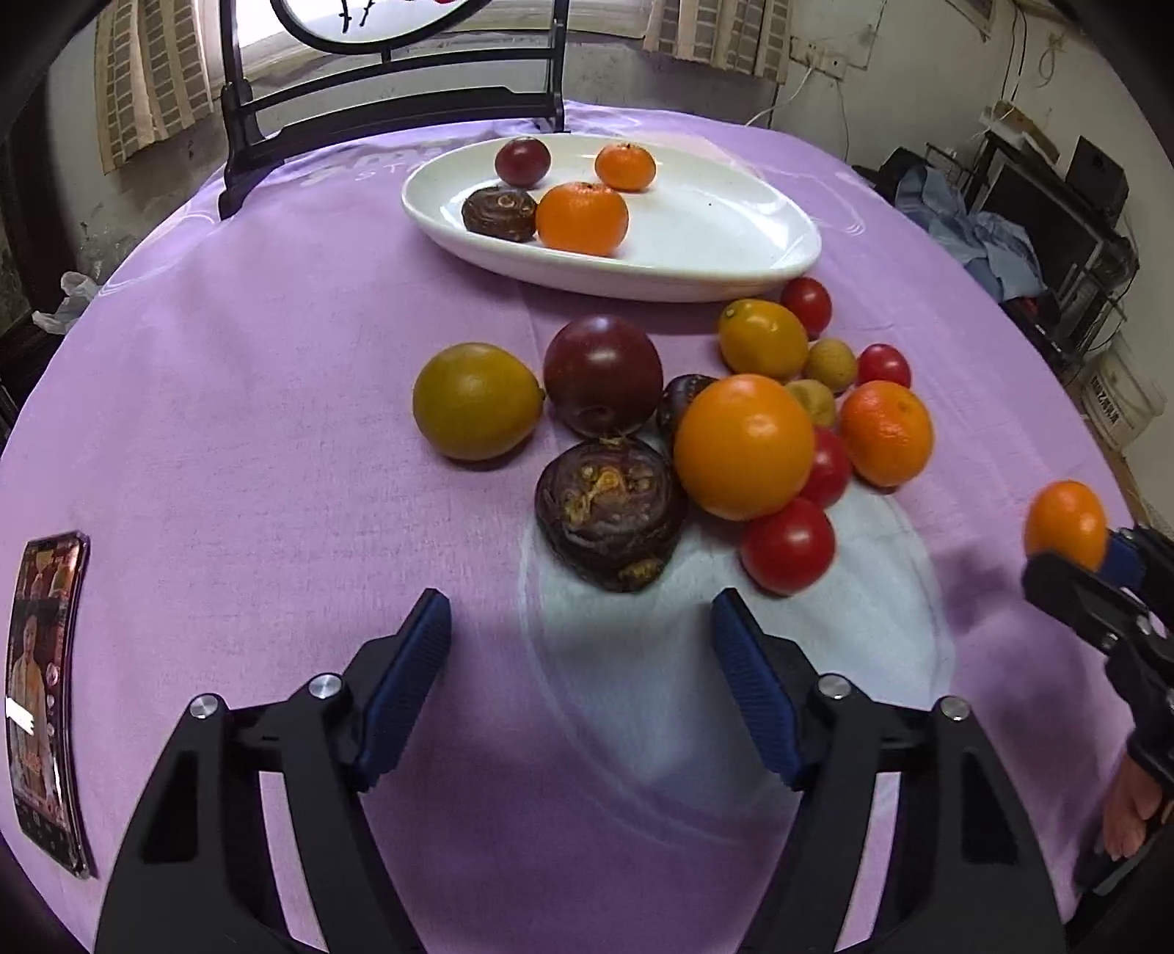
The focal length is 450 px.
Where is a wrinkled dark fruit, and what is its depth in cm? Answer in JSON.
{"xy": [609, 515], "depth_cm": 11.8}
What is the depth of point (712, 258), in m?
0.232
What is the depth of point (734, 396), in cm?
10.6
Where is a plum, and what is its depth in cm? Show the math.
Location: (602, 375)
Opposite edges: (545, 391), (660, 362)
Size in pixels = √((660 − 545)² + (391 − 362)²) = 119 px
True size ≈ 3.9 cm
Distance = focal length × true size ÷ size in pixels = 450 × 3.9 ÷ 119 = 14.7 cm
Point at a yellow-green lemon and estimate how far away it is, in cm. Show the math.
Location: (477, 403)
Opposite edges: (430, 358), (518, 445)
Size in pixels = √((518 − 430)² + (445 − 358)²) = 124 px
True size ≈ 3.9 cm
Distance = focal length × true size ÷ size in pixels = 450 × 3.9 ÷ 124 = 14.2 cm
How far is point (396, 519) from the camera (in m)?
0.136
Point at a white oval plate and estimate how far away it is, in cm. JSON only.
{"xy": [735, 288], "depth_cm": 17.3}
